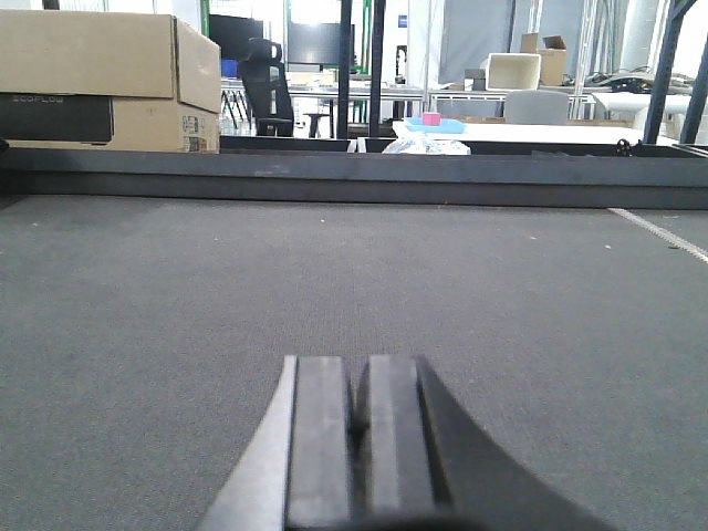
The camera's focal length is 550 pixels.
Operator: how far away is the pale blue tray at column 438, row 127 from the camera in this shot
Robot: Looks like 214.7 centimetres.
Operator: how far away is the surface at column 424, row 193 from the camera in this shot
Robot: Looks like 92.3 centimetres.
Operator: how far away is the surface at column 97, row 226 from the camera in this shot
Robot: Looks like 77.3 centimetres.
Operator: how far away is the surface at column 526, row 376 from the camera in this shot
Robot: Looks like 43.4 centimetres.
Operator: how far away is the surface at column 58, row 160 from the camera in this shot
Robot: Looks like 90.6 centimetres.
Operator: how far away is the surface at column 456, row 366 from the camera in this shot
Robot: Looks like 44.3 centimetres.
